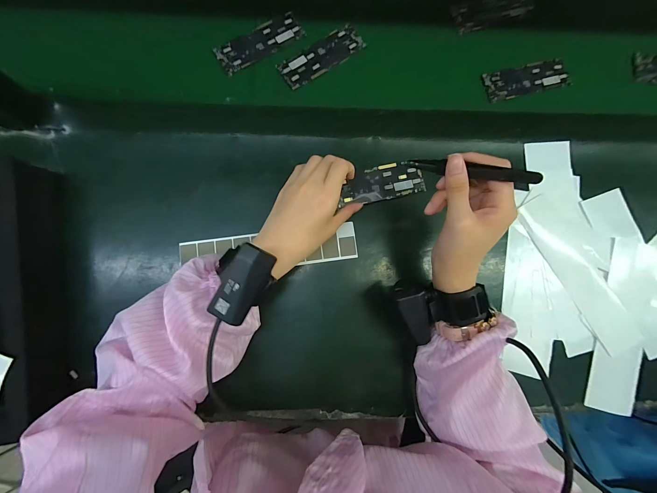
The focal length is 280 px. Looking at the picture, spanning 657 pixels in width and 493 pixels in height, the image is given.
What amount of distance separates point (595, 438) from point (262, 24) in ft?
2.931

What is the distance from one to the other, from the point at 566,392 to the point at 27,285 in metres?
0.630

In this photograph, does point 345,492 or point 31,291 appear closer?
point 345,492

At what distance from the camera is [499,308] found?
358 millimetres

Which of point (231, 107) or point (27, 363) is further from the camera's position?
point (231, 107)

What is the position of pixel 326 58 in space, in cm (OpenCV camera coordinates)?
(-0.2, -25.8, 38.8)

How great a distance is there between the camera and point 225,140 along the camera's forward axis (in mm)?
363

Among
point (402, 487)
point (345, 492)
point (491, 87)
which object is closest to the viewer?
point (345, 492)

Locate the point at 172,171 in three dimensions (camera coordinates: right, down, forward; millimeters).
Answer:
(-196, -95, 357)

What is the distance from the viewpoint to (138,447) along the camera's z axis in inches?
7.19

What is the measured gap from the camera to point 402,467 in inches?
9.94

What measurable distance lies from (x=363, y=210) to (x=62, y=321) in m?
0.383

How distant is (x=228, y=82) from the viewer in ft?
1.244

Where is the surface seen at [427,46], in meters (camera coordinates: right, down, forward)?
(0.135, -0.273, 0.386)

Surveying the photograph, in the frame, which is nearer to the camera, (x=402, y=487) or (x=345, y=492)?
(x=345, y=492)

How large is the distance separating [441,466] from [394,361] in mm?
118

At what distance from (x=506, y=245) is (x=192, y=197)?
408 millimetres

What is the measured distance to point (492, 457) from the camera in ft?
0.867

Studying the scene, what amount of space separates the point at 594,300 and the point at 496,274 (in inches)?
4.86

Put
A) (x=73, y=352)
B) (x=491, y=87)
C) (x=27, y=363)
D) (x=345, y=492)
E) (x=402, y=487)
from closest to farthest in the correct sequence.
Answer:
1. (x=345, y=492)
2. (x=402, y=487)
3. (x=27, y=363)
4. (x=73, y=352)
5. (x=491, y=87)

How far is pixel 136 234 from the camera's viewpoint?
0.351 metres

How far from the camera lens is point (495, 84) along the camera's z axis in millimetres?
392

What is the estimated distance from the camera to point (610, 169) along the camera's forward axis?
0.375m
